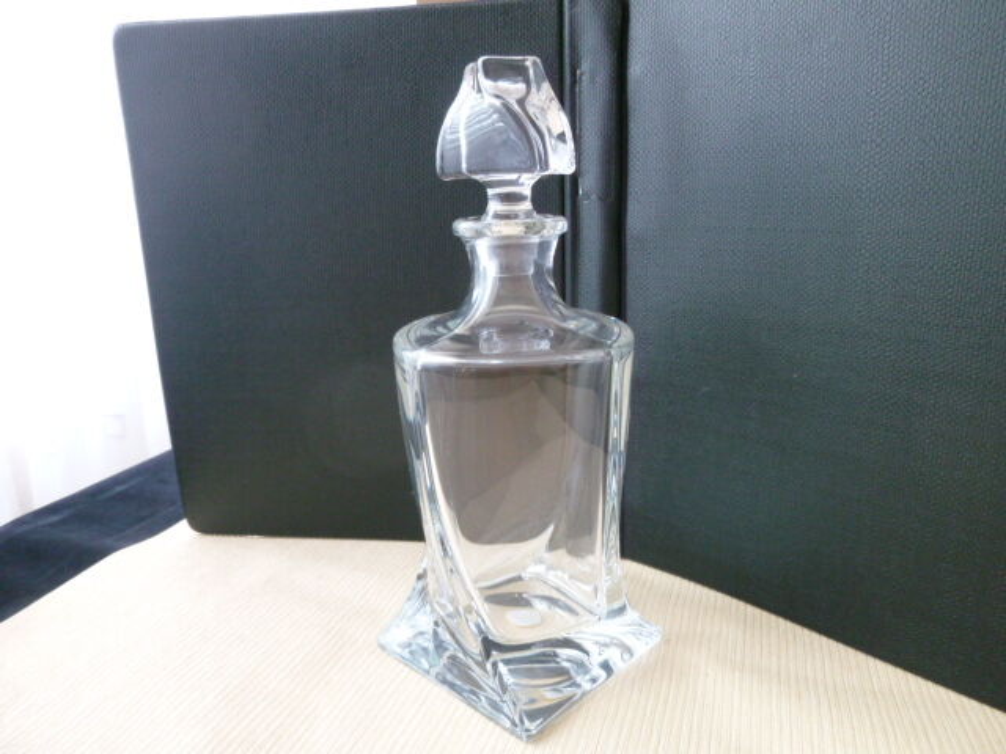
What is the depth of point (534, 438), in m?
0.31
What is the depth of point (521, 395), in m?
0.31
